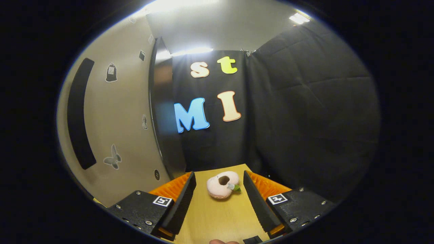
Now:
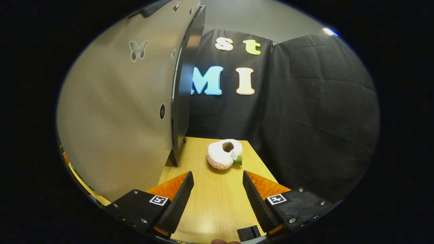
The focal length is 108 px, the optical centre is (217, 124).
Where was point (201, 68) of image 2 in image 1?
[183, 104]
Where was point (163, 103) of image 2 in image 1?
[156, 168]
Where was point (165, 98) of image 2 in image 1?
[155, 162]
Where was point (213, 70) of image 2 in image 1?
[195, 103]
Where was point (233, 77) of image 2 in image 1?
[217, 105]
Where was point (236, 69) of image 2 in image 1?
[218, 95]
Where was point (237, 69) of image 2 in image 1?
[218, 96]
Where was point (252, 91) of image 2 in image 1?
[238, 115]
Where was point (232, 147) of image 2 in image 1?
[227, 179]
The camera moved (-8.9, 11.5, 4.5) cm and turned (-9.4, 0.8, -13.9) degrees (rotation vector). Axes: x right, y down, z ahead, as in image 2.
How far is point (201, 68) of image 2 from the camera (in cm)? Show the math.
Same point in image 1: (183, 104)
Lens distortion: too large to triangulate
Estimated depth: about 74.8 cm
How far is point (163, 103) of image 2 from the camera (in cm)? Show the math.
Same point in image 1: (156, 168)
Lens distortion: too large to triangulate
Estimated depth: about 24.7 cm
